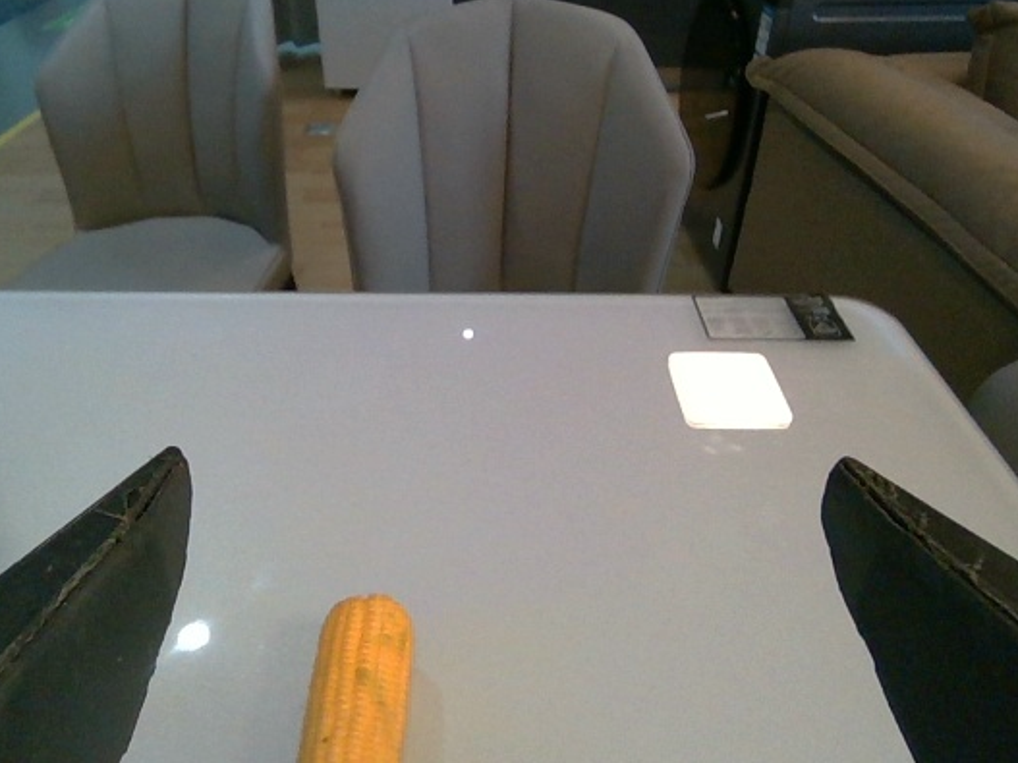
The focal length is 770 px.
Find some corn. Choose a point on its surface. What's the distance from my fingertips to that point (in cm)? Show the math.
Where the fingertips would meet: at (503, 481), depth ≈ 10.0 cm
Corn: at (360, 680), depth ≈ 37.1 cm
Forward = object depth - fingertip depth = 37.1 - 10.0 = 27.1 cm
Right of the fingertips ≈ -4.8 cm
Down from the fingertips ≈ 15.8 cm
Total distance = √(forward² + right² + down²) = √(27.1² + (-4.8)² + 15.8²) = 31.7 cm
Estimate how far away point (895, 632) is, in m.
0.085
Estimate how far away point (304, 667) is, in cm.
42.5
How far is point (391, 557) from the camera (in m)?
0.507
